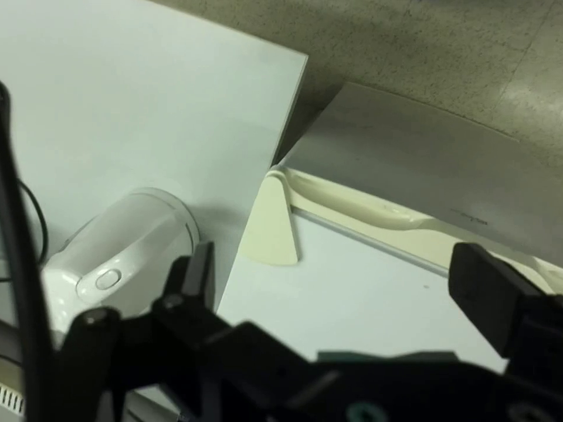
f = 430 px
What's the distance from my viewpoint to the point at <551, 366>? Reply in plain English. I'd say 90 mm.
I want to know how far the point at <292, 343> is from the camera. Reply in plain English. It's roughly 541 mm from the lens.
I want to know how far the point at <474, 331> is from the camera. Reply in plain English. 471 mm or so.
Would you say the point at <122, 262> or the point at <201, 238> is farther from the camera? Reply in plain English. The point at <201, 238> is farther.
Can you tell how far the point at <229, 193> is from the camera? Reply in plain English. Roughly 636 mm from the viewpoint.
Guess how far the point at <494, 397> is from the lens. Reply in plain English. I'd estimate 81 mm.
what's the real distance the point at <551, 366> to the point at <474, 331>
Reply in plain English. Looks like 421 mm.
